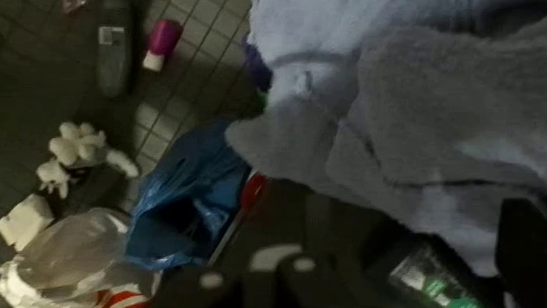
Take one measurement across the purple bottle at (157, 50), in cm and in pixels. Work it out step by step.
Actual size ≈ 11.6 cm
Opposite edges: (149, 69), (172, 19)
Apparent size = √((172 - 149)² + (69 - 19)²) = 55 px
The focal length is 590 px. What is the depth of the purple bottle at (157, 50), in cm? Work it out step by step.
Distance = focal length · actual size / apparent size = 590 · 11.6 / 55 = 124.4 cm
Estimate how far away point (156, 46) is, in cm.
125.0
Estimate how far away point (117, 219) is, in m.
1.273
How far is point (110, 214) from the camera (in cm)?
127.7
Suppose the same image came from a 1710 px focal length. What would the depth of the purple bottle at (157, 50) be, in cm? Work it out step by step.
Distance = focal length · actual size / apparent size = 1710 · 11.6 / 55 = 360.7 cm
